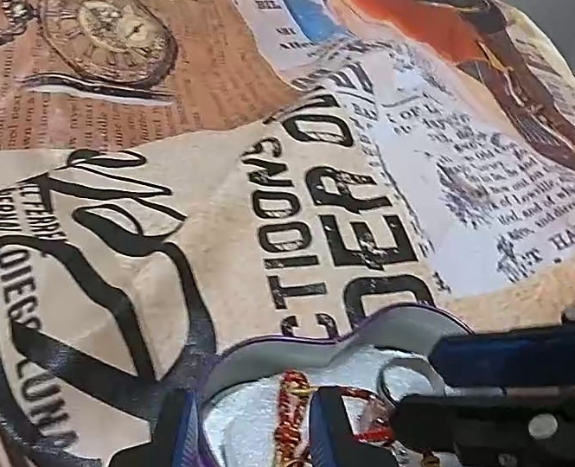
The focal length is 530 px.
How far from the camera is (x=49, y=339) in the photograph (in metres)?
0.163

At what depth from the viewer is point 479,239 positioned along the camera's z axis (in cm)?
25.0

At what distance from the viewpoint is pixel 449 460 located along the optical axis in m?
0.150

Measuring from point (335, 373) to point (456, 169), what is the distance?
0.166 meters

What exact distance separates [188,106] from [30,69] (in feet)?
0.429

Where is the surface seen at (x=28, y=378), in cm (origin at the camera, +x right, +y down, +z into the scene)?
(-8.4, 4.6, 15.3)

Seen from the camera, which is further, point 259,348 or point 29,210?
point 29,210

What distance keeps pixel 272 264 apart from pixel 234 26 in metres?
0.383

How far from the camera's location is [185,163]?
0.303 metres

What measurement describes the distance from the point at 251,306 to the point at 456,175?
0.149m

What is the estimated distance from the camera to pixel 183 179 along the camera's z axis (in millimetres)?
282

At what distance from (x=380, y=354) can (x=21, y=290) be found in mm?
128

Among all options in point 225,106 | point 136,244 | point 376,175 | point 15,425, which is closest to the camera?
point 15,425

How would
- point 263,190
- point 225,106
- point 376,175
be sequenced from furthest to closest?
point 225,106 → point 376,175 → point 263,190

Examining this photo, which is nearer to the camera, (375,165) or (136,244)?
(136,244)

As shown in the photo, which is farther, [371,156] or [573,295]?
[371,156]

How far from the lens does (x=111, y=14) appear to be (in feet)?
1.397

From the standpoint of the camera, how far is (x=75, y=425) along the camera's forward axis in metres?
0.152

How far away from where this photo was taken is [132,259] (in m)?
0.201

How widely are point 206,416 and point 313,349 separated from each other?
0.133 feet

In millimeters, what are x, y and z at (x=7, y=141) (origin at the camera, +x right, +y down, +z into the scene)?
(-194, -67, 330)

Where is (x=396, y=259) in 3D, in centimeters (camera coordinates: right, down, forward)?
(4.8, 1.1, 23.1)

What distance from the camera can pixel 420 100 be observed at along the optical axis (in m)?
0.338
